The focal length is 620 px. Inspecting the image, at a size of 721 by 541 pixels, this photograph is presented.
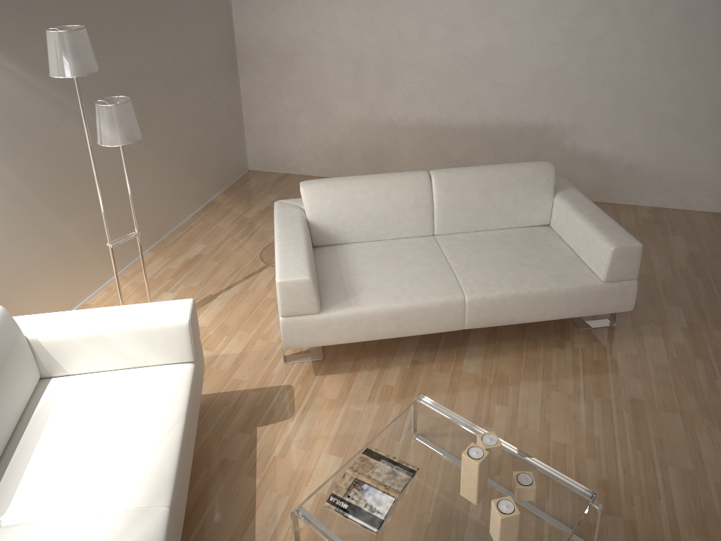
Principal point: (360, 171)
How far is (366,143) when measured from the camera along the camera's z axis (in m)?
5.16

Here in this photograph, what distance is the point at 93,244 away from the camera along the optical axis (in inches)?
146

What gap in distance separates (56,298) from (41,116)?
40.3 inches

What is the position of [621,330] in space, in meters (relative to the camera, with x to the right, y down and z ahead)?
(1.39, 0.84, 3.28)

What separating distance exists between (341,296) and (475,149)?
7.60 feet

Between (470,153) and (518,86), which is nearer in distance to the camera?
(518,86)

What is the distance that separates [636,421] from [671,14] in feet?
9.00

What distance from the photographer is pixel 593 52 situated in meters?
4.38

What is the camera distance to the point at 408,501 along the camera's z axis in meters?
2.06

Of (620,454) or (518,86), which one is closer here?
(620,454)

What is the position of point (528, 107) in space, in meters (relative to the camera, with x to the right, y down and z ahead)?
(1.27, -0.49, 4.65)

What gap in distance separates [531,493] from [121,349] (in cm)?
163

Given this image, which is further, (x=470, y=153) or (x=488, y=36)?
(x=470, y=153)

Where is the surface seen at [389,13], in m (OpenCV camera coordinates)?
(0.22, -1.20, 4.70)

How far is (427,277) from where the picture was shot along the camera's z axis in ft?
10.1

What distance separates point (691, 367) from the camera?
118 inches

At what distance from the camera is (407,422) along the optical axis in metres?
2.39

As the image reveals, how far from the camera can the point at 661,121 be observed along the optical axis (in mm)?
4415

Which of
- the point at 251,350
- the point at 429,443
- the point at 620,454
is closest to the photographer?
the point at 429,443

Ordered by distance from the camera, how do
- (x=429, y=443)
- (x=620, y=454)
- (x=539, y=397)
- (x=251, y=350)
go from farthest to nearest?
1. (x=251, y=350)
2. (x=539, y=397)
3. (x=620, y=454)
4. (x=429, y=443)

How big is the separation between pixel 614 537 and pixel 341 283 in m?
1.51

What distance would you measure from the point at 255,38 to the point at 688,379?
3.87 m

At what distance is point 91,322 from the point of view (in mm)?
2499
